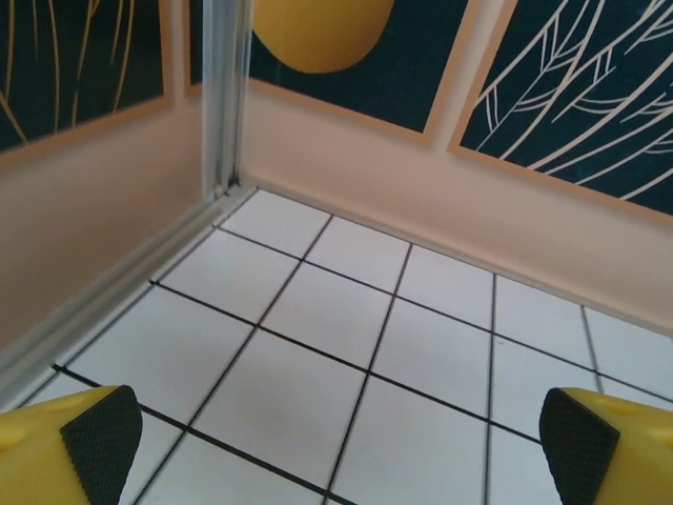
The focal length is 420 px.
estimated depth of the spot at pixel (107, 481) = 0.082 metres.
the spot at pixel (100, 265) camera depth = 0.388 metres.
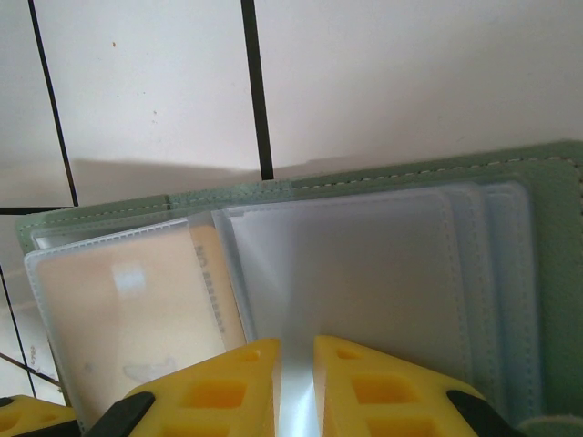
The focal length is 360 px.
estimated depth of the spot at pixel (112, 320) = 0.105 metres.
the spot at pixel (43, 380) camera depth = 0.212 metres.
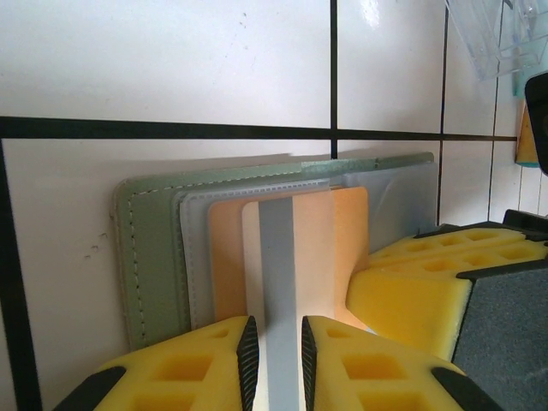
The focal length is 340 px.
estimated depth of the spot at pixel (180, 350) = 0.070 metres.
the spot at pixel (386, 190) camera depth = 0.143 metres.
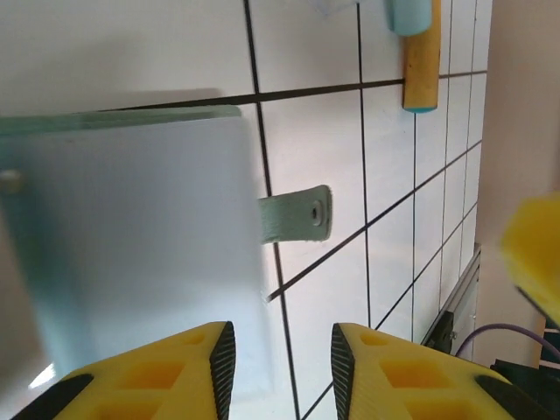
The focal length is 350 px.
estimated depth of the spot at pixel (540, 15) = 0.489 metres.
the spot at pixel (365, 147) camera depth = 0.242 metres.
